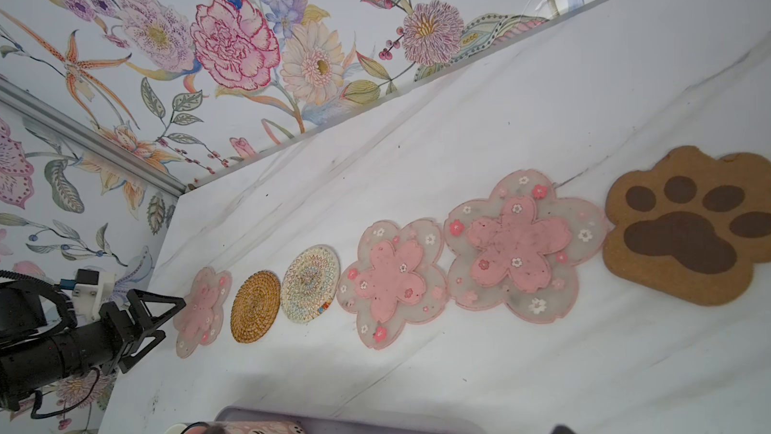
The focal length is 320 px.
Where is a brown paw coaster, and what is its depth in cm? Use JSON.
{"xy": [701, 217], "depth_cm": 25.2}
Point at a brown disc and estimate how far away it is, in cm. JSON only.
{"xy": [256, 305], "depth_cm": 50.3}
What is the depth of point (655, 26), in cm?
33.2
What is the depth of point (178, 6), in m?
0.47
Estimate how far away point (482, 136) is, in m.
0.40
